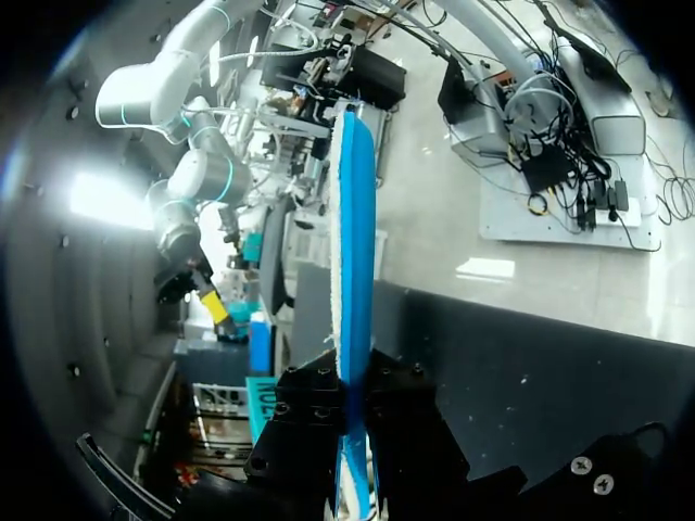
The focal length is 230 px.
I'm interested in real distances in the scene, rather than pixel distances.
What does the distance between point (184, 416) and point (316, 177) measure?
4.977 meters

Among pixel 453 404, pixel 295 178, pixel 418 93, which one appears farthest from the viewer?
pixel 295 178

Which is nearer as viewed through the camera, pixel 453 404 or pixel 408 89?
pixel 453 404

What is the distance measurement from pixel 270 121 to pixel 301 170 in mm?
1459

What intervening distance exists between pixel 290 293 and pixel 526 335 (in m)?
1.337

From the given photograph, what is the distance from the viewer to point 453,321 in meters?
0.202

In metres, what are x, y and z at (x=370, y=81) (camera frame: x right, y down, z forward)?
(0.134, -1.503, 1.413)

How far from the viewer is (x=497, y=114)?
0.552 m

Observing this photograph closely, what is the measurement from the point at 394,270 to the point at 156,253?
1.331 metres

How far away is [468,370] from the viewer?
0.175 m

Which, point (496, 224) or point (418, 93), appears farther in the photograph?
point (418, 93)

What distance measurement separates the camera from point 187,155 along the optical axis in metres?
0.320

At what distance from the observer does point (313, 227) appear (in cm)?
136.5

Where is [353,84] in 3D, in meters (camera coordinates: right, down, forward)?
(-0.007, -1.514, 1.455)

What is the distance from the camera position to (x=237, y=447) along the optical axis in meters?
2.532

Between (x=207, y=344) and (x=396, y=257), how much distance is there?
163.7 cm

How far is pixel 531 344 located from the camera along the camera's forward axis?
0.422ft

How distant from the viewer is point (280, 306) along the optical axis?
129.3cm

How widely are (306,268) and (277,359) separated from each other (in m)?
0.985

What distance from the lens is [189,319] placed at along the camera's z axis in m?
4.411

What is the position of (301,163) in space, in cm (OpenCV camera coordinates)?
(-77.3, -151.8, 305.8)

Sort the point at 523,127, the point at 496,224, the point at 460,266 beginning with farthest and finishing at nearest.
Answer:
the point at 460,266
the point at 496,224
the point at 523,127

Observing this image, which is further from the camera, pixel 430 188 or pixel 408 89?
pixel 408 89
